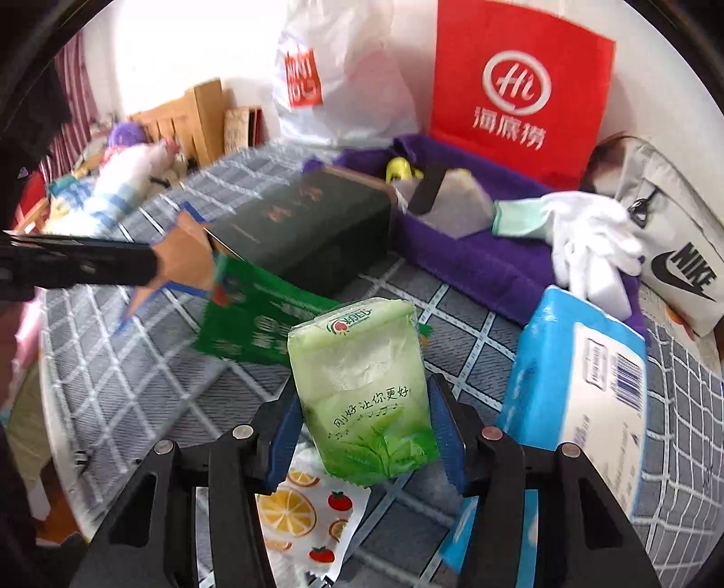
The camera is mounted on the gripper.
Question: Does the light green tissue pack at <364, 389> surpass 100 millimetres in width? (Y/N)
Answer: N.

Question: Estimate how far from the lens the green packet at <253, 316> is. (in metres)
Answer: Estimated at 0.126 metres.

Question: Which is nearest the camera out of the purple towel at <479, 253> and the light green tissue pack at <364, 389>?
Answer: The light green tissue pack, by the look of it.

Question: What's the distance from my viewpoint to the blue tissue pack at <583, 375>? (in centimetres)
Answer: 10.3 centimetres, roughly.

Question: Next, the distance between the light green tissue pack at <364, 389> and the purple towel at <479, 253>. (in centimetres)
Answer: I'd say 13.6 centimetres.

